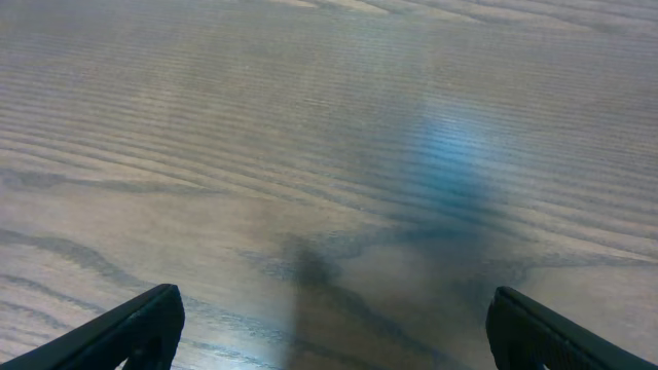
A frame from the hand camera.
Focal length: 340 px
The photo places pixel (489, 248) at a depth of 18.8 cm.
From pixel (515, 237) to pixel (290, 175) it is 13.9 cm.
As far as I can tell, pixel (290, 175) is 21.5 cm from the camera.
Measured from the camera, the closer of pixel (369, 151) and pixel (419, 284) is pixel (419, 284).
